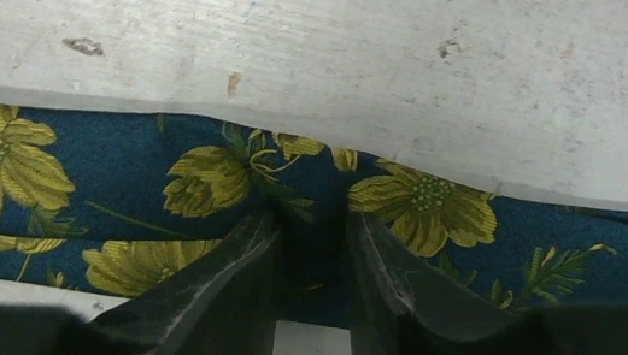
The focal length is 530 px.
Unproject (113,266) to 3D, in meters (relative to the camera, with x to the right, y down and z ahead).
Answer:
(-0.058, 0.026, 0.153)

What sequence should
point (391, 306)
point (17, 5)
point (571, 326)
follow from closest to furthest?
point (571, 326) → point (391, 306) → point (17, 5)

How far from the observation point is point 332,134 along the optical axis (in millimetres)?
152

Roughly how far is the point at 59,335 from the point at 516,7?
150 millimetres

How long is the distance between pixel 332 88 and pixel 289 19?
2.3 cm

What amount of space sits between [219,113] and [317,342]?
2.97 inches

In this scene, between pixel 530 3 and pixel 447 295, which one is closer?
pixel 447 295

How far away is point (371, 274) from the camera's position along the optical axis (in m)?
0.095

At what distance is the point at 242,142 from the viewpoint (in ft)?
0.488

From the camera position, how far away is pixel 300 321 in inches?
6.36

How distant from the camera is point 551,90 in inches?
6.05

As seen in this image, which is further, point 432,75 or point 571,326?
point 432,75

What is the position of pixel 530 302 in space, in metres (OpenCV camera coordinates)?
(0.066, 0.038, 0.159)

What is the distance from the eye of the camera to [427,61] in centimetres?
15.0

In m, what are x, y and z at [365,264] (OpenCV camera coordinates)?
(0.010, 0.017, 0.102)

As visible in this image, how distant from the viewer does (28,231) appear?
0.495 feet

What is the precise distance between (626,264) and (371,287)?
0.108m

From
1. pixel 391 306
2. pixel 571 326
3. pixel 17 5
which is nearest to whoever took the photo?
pixel 571 326

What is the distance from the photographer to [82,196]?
0.149m

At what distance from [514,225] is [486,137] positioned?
0.027 metres

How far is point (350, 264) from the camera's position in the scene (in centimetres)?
14.0
